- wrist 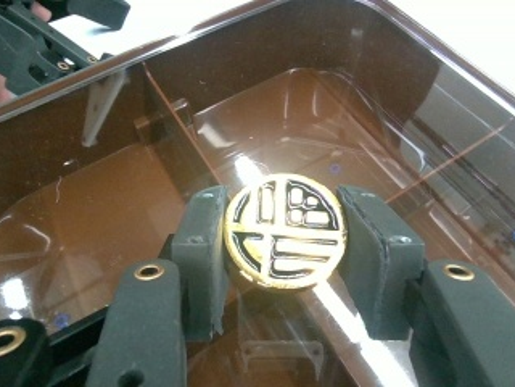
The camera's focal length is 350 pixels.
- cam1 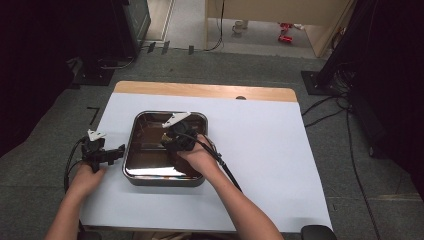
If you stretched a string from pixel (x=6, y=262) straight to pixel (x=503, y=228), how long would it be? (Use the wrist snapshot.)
~25.3 centimeters

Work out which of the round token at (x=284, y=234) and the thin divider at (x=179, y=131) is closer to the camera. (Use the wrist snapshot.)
The round token, I think.

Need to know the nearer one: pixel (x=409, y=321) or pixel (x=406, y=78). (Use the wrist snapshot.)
Pixel (x=409, y=321) is closer.

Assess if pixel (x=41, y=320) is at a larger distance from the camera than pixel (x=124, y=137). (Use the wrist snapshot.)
no

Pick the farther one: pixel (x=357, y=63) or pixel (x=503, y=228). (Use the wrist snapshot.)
Pixel (x=357, y=63) is the farther one.

